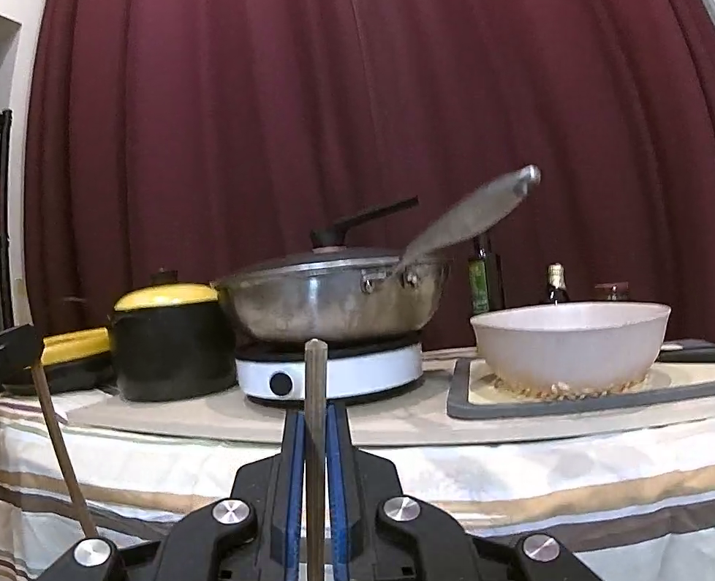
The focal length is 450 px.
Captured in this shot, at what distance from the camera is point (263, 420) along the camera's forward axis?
50.2 centimetres

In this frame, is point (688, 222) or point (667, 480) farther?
point (688, 222)

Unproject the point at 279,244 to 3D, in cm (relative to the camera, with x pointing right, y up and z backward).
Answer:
(-16.8, 10.1, -95.8)

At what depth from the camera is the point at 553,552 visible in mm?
63

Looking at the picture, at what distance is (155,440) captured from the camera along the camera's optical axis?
49.3cm

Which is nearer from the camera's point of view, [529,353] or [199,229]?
[529,353]

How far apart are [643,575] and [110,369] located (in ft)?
2.771

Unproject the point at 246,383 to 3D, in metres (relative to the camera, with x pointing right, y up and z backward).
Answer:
(-0.139, -0.118, -0.546)

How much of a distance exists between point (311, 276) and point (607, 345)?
307 millimetres

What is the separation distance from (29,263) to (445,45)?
3.862ft

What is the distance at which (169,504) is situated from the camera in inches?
15.90

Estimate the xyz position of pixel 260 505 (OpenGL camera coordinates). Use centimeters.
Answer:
(-1.9, -4.3, -8.1)

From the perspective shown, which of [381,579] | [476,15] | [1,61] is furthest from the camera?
[1,61]

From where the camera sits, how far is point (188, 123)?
994 millimetres

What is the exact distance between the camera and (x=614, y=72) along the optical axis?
2.440 ft

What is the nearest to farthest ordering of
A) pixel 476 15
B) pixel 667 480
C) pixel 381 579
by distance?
pixel 381 579, pixel 667 480, pixel 476 15

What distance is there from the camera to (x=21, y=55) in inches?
37.30

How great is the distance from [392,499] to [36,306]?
1268mm

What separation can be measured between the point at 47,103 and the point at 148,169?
1.461ft

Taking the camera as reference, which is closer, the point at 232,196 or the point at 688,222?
the point at 688,222

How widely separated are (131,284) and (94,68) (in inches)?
25.65

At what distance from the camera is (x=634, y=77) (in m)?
0.722

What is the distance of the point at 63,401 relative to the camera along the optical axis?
621 mm
